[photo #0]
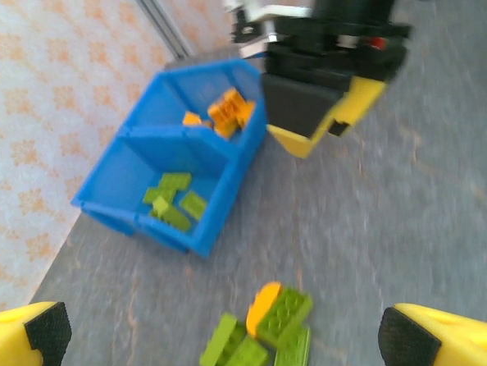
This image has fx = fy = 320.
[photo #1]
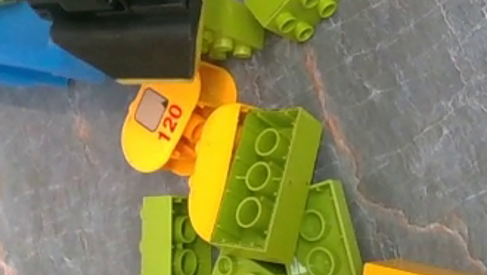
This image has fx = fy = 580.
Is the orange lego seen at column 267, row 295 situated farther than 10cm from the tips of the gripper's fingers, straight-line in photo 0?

yep

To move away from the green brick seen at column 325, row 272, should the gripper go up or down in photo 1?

up

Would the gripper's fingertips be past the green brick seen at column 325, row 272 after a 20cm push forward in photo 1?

yep

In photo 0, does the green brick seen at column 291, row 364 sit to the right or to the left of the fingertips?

right

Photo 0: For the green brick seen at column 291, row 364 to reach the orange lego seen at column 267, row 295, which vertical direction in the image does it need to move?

up

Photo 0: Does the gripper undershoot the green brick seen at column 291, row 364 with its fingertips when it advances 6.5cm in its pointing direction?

yep

